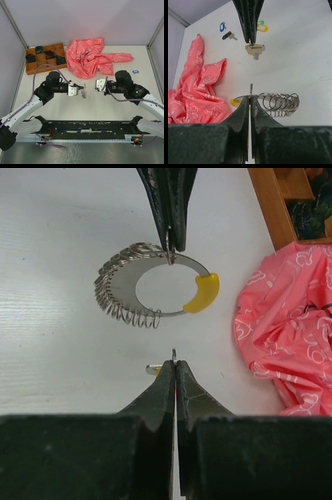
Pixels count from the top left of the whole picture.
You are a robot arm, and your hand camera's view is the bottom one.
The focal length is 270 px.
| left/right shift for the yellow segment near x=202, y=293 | right: 2.0 cm |
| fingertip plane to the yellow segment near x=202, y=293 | 7.5 cm |
